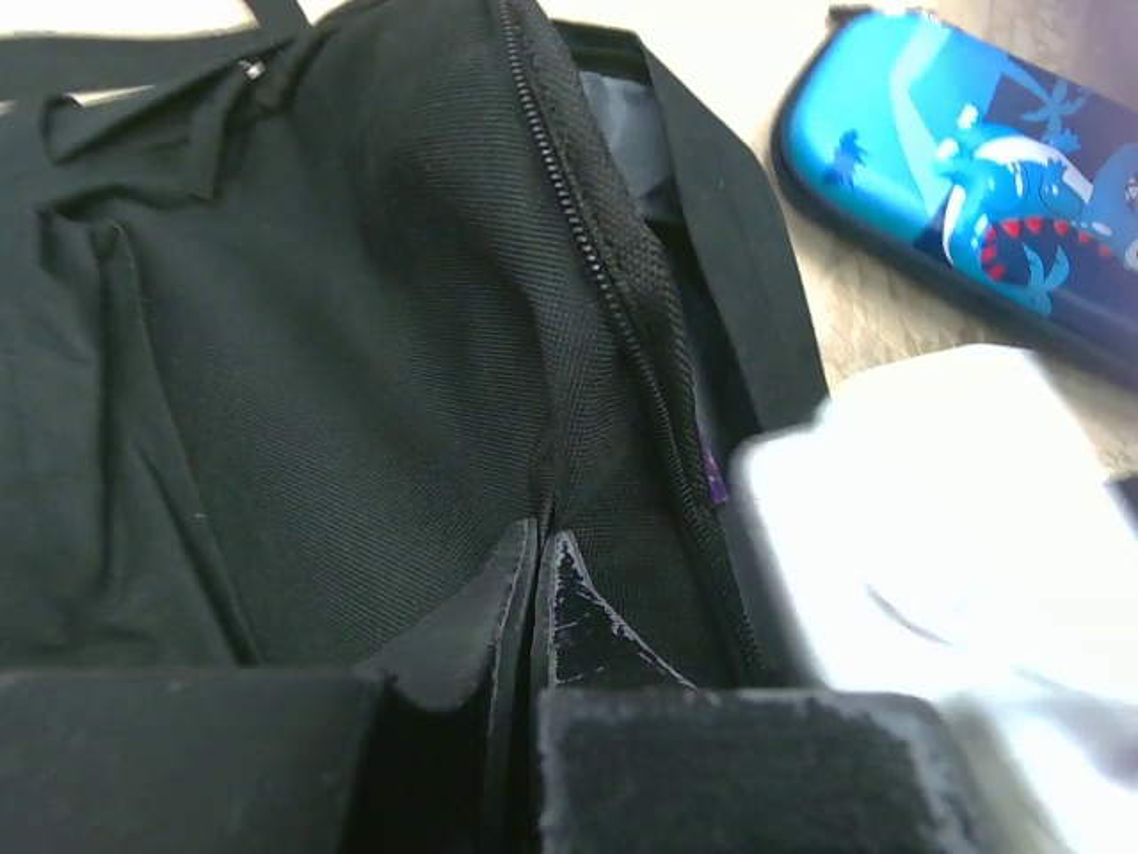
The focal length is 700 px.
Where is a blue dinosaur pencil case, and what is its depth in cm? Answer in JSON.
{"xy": [982, 169], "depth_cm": 26.4}
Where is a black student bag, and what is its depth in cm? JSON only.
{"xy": [409, 303], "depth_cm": 25.5}
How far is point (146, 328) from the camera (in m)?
0.274
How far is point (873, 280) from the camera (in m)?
0.297
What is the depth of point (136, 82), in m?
0.290
